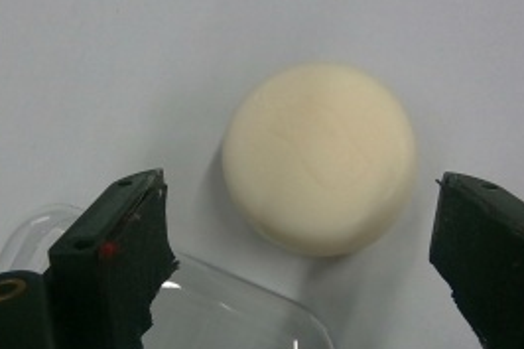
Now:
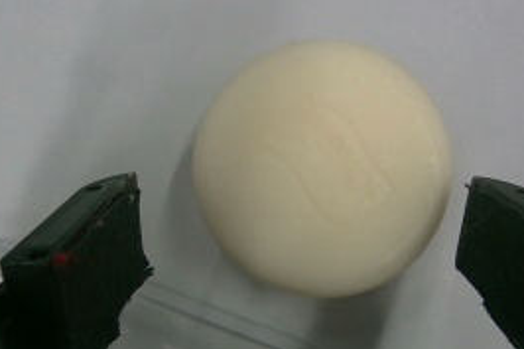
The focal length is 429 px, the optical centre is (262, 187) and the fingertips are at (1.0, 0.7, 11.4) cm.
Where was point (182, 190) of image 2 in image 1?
[217, 170]
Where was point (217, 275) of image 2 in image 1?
[240, 240]
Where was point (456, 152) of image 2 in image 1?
[424, 152]
